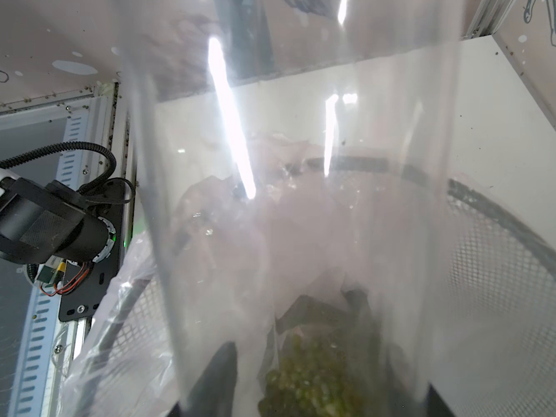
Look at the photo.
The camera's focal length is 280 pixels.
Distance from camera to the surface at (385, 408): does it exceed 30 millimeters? yep
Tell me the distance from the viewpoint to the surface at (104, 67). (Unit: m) The camera sees the surface at (104, 67) at a depth of 0.566 meters.
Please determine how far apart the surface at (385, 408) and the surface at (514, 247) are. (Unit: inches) The direct distance between the surface at (385, 408) and the surface at (514, 247) works out to 4.4 inches.
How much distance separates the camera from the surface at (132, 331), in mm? The camera is separated from the surface at (132, 331) by 140 millimeters.
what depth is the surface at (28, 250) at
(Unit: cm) The estimated depth of the surface at (28, 250) from the camera is 34.7 centimeters.
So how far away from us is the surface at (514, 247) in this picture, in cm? The camera is separated from the surface at (514, 247) by 12.8 centimeters.
